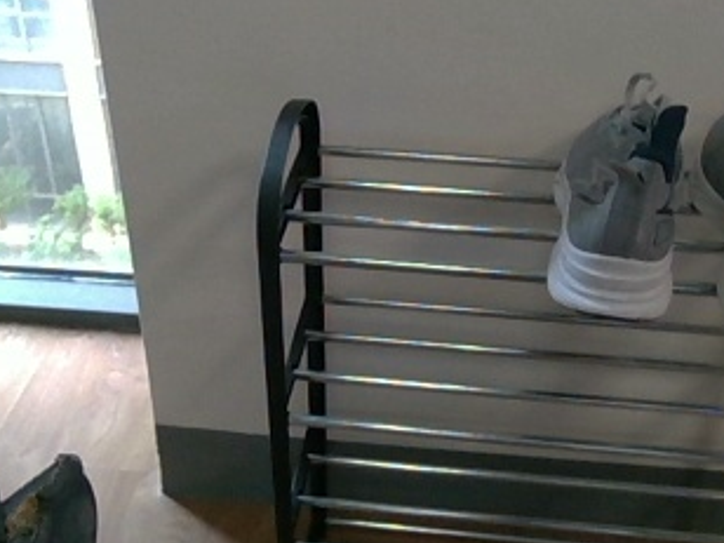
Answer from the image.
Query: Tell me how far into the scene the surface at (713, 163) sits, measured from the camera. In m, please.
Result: Looks like 0.708 m.
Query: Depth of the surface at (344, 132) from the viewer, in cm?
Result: Roughly 82.6 cm from the viewpoint.
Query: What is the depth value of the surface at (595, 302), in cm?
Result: Approximately 65.0 cm.
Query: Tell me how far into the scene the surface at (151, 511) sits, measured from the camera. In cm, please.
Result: That's 108.0 cm.
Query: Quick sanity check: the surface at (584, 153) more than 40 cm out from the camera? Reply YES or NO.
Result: YES
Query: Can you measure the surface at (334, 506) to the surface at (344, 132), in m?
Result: Looks like 0.412 m.
